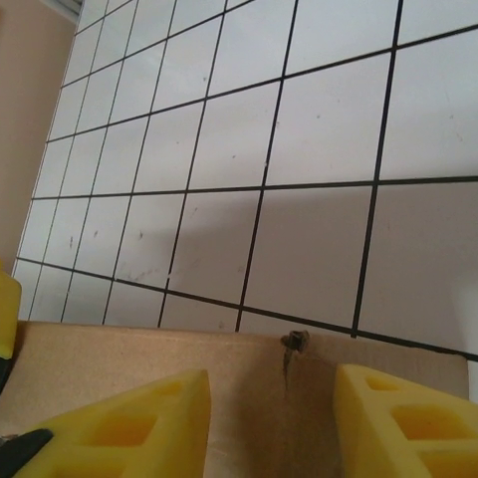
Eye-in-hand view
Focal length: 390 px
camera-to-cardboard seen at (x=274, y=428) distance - 9 cm
